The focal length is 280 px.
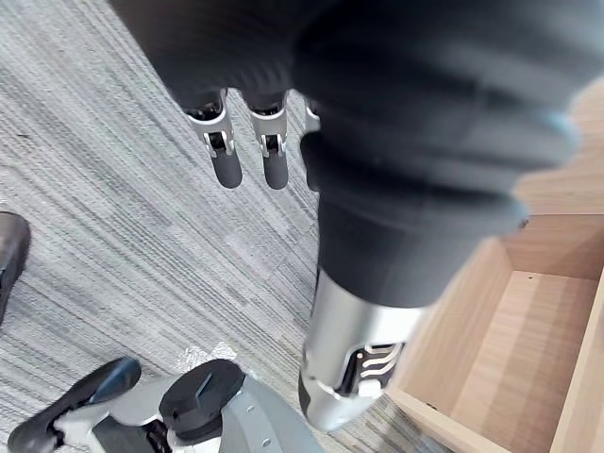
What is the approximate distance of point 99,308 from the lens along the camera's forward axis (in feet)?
1.622

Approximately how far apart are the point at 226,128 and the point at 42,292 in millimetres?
512

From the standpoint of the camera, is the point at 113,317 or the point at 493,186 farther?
the point at 113,317

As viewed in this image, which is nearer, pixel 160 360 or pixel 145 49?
pixel 145 49

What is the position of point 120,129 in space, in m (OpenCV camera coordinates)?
(-0.327, -0.181, 0.496)

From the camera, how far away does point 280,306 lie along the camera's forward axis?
705 millimetres

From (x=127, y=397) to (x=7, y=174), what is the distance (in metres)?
0.372

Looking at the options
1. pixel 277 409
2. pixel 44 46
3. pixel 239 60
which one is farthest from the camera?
pixel 44 46

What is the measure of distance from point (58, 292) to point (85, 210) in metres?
0.138

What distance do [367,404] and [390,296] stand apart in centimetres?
3.7

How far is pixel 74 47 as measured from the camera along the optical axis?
45.5 cm

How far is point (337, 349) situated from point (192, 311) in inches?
23.07

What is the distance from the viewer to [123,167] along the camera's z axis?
0.500 m

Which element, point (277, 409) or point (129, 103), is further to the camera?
point (129, 103)

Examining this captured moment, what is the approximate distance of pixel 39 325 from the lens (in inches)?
17.81

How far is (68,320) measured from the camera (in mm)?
473

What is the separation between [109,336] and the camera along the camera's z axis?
504 mm

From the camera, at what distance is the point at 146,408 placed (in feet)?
1.085

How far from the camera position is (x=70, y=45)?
452 mm

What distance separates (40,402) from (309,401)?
0.622m

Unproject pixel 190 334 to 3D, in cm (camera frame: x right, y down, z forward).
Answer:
(-24.3, 20.3, 58.2)

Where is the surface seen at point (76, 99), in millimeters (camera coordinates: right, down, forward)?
(-376, -218, 460)

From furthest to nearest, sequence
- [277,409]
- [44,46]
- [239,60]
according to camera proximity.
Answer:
[44,46] > [277,409] > [239,60]
